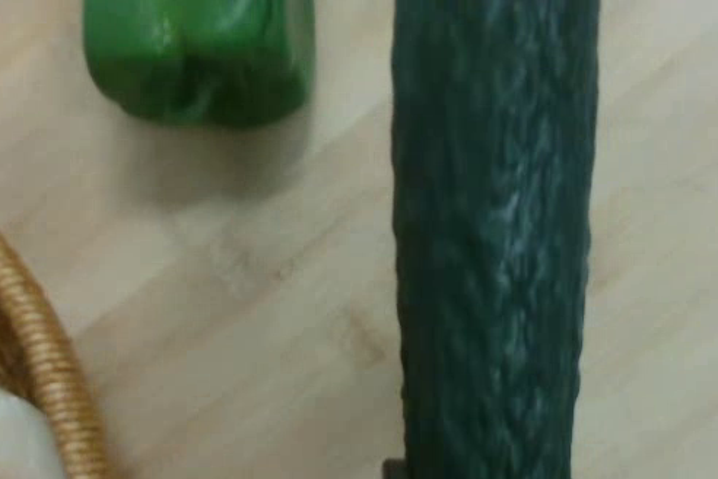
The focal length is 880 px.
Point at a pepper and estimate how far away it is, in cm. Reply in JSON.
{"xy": [199, 56], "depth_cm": 25.5}
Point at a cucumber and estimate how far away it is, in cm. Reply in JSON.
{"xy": [495, 292], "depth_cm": 13.3}
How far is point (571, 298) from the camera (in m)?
0.14
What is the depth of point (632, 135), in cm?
29.5
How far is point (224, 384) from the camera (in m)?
0.30
